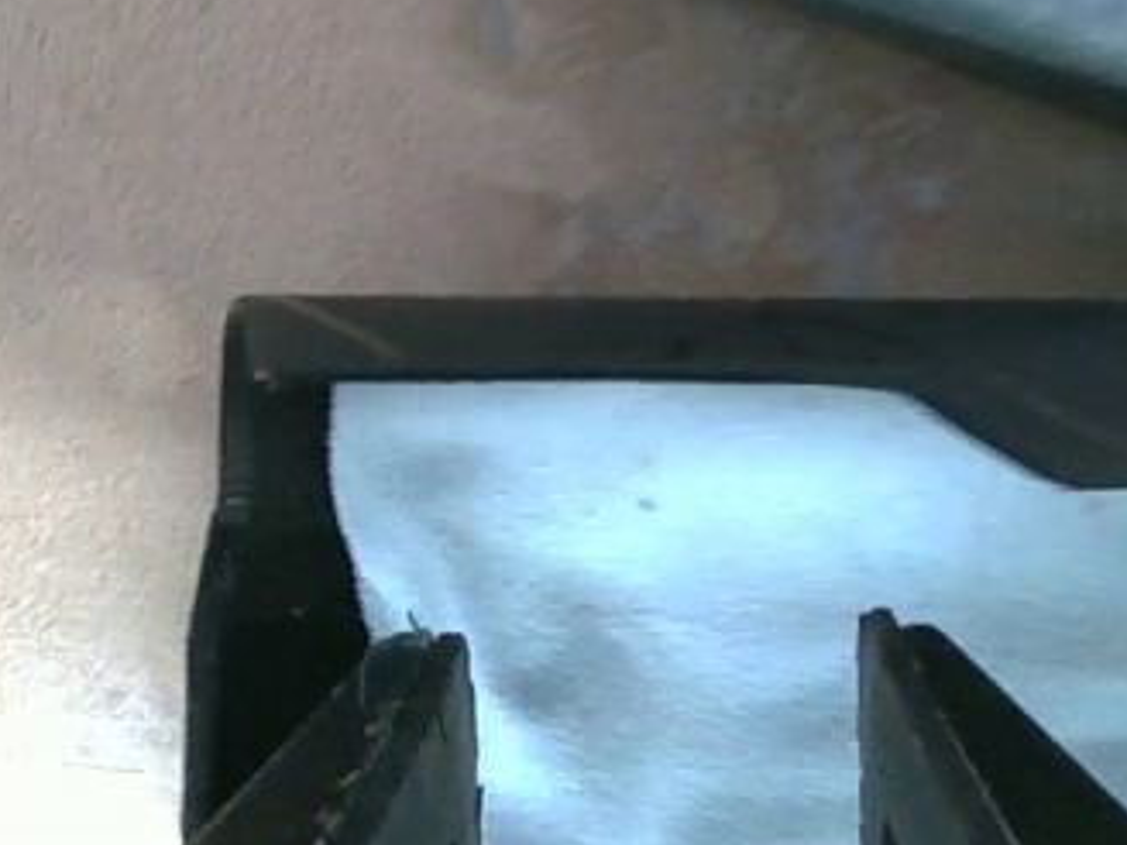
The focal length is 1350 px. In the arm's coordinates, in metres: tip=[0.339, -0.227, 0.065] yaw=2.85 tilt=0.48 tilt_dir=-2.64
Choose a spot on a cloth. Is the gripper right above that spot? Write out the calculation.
Cloth: pixel (657, 561)
Going straight down, the gripper lands at: (539, 545)
Error right in the image ≈ 0.012 m
Error up in the image ≈ -0.004 m
Image right, in the arm's axes = (cos(yaw), sin(yaw)) = (cos(2.85), sin(2.85)) = (-0.958, 0.287)
Image up, in the arm's axes = (-sin(yaw), cos(yaw)) = (-0.287, -0.958)
Move = error right × image right + error up × image up = 0.012 × (-0.958, 0.287) + (-0.004) × (-0.287, -0.958) = (-0.010, 0.007) m
Target = tip + move = (0.339, -0.227) + (-0.010, 0.007) = (0.329, -0.220) m
Distance to move = √((-0.010)² + 0.007²) = 0.012 m
Lined up (within 0.02 m)? 0.012 < 0.02, so yes
